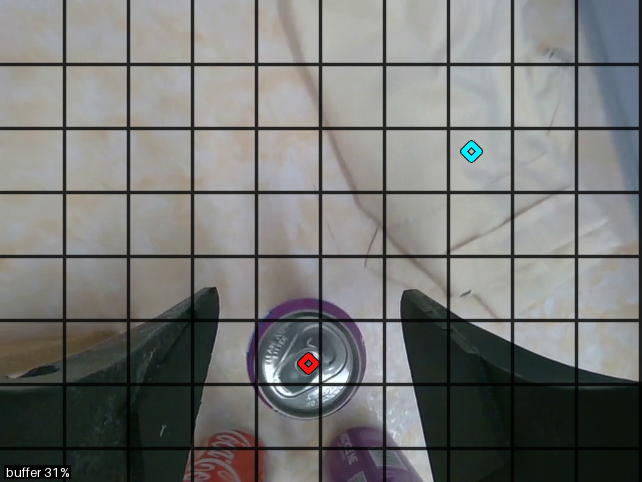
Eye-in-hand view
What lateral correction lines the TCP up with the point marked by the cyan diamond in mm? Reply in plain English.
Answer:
Roughly 119 millimeters right.
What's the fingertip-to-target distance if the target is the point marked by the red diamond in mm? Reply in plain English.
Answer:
Around 62 millimeters, I'd say.
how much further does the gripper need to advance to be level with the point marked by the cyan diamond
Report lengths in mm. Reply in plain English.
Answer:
165 millimeters ahead.
